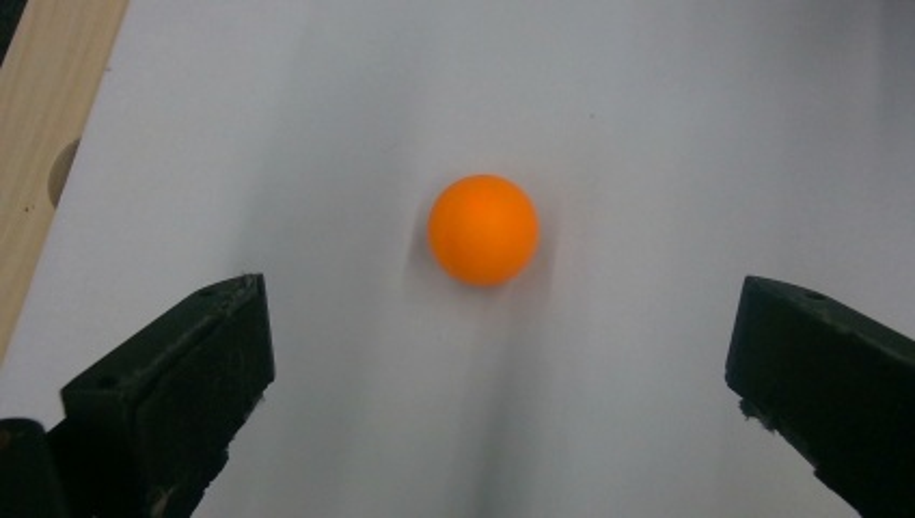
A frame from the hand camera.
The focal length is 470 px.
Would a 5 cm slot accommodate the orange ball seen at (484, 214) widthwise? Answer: Yep
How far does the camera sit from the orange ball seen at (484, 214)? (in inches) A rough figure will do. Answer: 6 in
